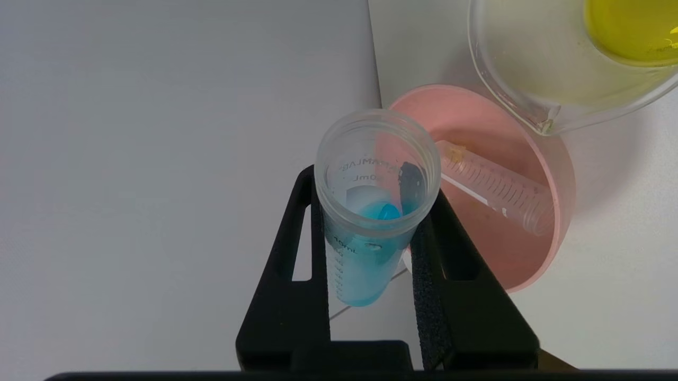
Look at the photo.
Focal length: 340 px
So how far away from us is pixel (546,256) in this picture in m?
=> 0.190 meters
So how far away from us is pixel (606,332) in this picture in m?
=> 0.259 meters
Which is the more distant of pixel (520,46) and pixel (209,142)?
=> pixel (209,142)
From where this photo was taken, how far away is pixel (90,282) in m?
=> 0.244 meters
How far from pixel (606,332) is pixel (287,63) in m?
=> 0.332 meters
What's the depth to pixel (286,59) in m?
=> 0.292 meters
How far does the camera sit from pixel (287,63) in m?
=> 0.293 meters
